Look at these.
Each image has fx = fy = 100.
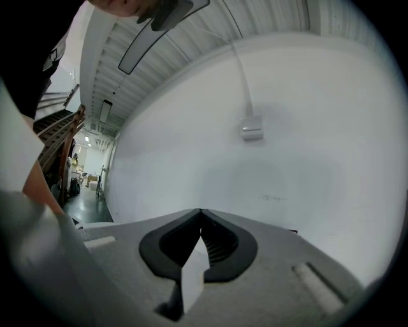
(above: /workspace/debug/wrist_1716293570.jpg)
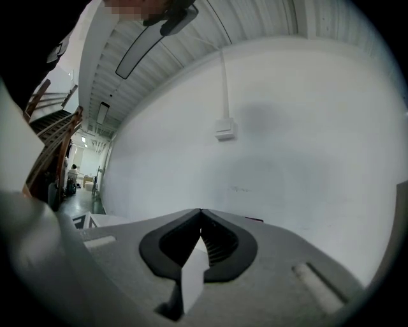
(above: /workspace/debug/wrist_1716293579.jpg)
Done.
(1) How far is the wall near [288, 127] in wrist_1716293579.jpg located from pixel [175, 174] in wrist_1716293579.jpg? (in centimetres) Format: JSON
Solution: {"result_cm": 59.9}
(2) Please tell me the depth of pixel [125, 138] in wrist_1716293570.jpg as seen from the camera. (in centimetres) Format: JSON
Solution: {"result_cm": 162.2}
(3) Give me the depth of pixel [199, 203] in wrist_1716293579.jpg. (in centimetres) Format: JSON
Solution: {"result_cm": 42.4}
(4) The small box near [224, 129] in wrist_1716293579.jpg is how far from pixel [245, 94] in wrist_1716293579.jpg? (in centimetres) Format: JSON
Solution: {"result_cm": 26.0}
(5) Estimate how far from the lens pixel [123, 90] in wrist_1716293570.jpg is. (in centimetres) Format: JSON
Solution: {"result_cm": 133.8}
